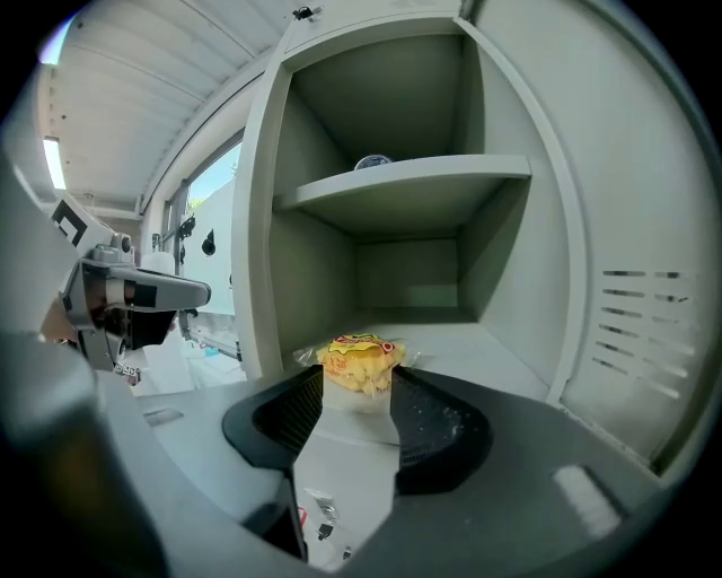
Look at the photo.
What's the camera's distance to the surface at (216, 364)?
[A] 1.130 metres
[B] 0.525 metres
[A]
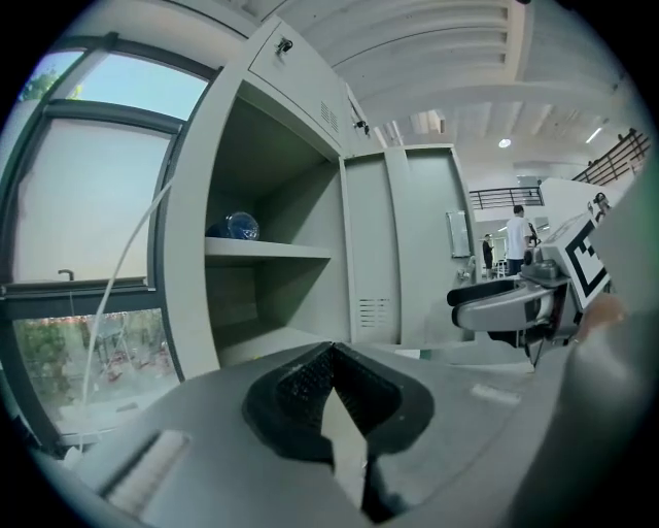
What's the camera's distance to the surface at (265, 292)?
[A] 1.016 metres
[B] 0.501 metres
[B]
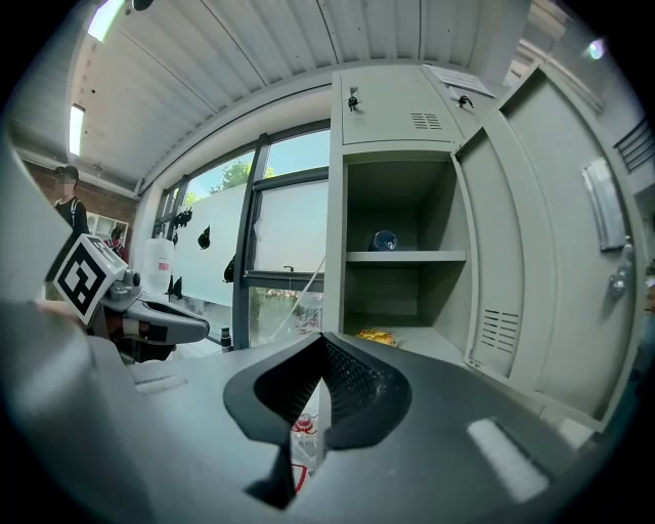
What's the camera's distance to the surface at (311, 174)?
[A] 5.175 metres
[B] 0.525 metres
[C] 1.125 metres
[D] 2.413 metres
[C]
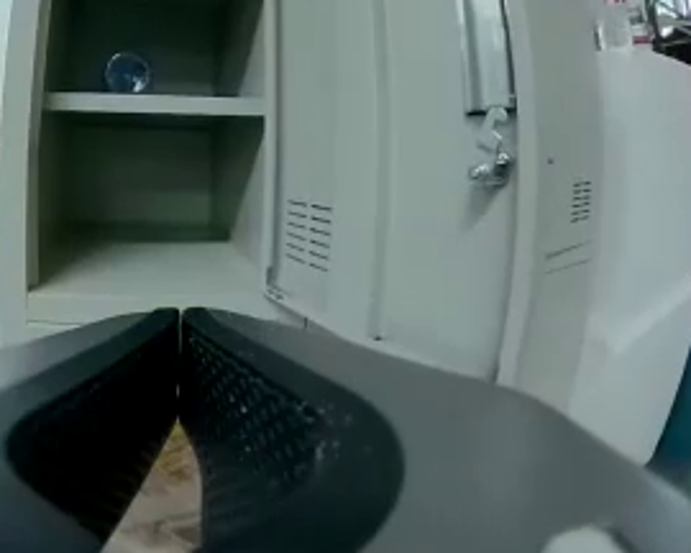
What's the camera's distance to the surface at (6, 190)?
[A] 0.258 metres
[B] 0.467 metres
[A]
